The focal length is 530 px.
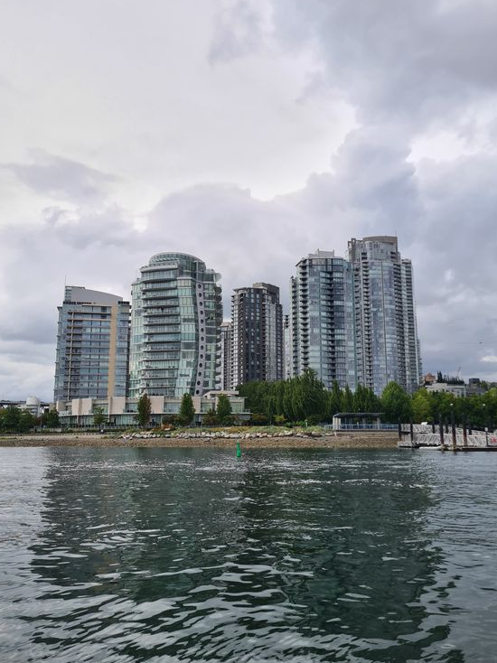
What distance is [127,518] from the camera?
32331mm

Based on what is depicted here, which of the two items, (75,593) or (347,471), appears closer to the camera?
(75,593)

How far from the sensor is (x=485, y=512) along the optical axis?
33.0 meters

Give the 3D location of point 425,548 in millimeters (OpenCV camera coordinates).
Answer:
(7842, 9693, 23404)

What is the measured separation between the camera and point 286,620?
15139 mm

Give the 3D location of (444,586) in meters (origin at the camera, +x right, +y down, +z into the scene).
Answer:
(6.67, 8.74, 17.98)

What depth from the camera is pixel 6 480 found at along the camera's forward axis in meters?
59.0

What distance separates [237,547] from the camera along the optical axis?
24128 millimetres

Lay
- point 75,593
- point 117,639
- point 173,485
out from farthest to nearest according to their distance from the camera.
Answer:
point 173,485, point 75,593, point 117,639

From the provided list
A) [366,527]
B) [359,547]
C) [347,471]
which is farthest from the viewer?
[347,471]

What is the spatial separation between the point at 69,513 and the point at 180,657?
24.4 metres

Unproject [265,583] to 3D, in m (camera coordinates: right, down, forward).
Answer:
(0.60, 8.95, 18.78)

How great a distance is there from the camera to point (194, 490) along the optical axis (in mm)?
46140

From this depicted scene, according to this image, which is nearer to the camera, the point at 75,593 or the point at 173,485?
the point at 75,593

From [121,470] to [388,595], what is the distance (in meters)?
56.8

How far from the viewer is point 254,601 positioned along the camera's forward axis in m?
16.9

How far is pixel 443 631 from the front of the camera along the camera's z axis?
1418 cm

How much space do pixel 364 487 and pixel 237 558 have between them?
26.5 metres

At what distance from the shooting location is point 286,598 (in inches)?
672

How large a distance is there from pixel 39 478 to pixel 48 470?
39.4 ft

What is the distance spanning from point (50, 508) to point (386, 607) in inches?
1121

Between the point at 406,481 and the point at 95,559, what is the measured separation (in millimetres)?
36327

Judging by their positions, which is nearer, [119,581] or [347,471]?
[119,581]
